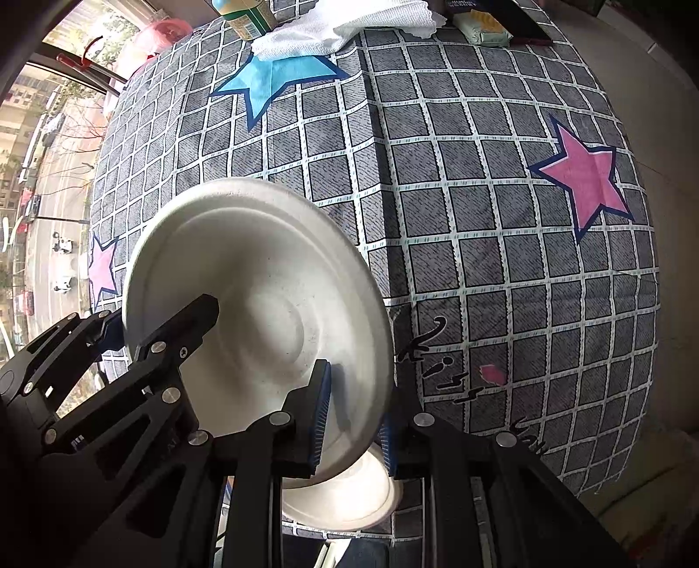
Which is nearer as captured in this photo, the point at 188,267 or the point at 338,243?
the point at 338,243

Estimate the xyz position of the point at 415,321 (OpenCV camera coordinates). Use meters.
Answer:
(0.039, 0.015, 0.160)

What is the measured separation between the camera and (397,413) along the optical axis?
0.092m

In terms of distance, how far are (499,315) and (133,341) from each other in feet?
0.761

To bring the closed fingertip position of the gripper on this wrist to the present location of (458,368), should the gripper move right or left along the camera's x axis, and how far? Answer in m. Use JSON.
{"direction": "right", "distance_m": 0.067}

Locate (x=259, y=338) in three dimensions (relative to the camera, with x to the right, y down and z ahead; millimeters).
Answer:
(-55, 25, 154)

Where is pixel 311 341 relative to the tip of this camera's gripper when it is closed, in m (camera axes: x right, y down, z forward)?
(-0.022, -0.013, 0.011)

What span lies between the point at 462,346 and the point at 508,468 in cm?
9.9

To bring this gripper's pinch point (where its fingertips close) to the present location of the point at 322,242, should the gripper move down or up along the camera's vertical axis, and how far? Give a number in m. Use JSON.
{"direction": "up", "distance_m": 0.057}

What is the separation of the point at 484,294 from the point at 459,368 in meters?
0.048

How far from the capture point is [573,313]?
13.5 cm

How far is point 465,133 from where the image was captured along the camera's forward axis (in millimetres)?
143

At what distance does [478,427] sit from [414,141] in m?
0.198

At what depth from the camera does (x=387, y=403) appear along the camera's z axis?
0.319 ft

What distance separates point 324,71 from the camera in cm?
15.8

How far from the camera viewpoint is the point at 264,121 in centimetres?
17.2

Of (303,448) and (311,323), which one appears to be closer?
(303,448)

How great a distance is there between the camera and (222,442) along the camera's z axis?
76 millimetres

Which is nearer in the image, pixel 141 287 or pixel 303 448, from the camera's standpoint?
pixel 303 448

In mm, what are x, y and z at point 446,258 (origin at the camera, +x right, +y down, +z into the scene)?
(57, -24, 154)

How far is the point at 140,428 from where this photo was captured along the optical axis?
0.070 meters

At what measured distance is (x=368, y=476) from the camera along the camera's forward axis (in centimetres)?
16.1

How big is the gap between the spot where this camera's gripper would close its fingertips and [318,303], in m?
0.038

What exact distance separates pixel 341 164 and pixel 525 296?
0.479 feet

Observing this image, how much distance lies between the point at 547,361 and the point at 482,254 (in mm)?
86
